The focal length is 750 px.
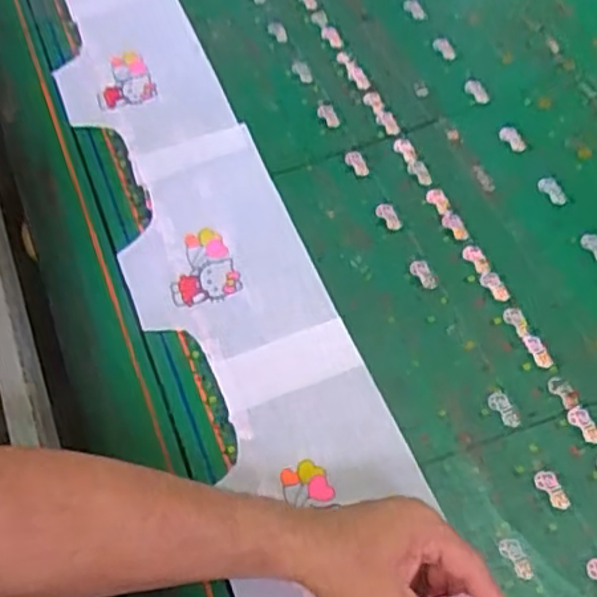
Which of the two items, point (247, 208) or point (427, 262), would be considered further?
point (247, 208)

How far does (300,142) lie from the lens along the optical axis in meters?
0.83

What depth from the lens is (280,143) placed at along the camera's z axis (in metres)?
0.83

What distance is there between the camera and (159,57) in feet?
3.03

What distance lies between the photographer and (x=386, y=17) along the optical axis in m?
0.96

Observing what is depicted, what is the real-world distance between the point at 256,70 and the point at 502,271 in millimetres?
385

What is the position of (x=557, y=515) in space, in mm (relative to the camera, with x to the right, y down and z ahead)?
(196, 165, 543)

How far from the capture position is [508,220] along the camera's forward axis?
734 millimetres

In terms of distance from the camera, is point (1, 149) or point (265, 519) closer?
point (265, 519)

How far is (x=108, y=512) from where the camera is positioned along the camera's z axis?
0.44 meters

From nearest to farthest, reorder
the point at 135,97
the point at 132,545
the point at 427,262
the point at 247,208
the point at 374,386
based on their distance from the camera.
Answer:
the point at 132,545 < the point at 374,386 < the point at 427,262 < the point at 247,208 < the point at 135,97

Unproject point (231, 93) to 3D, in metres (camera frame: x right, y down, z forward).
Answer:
(-0.075, -0.220, 0.889)

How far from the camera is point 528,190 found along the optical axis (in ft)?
2.47

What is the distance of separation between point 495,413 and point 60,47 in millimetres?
707

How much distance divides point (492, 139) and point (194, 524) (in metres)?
0.53

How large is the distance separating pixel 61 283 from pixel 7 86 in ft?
0.80

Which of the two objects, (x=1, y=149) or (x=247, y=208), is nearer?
(x=247, y=208)

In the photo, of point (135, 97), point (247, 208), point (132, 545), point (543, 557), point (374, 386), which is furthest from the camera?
point (135, 97)

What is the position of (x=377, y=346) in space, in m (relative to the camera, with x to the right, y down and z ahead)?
(0.069, 0.046, 0.656)

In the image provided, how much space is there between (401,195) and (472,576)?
40.5 cm

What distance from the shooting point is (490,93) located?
2.756 feet

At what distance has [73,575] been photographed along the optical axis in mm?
430

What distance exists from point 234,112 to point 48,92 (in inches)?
9.52
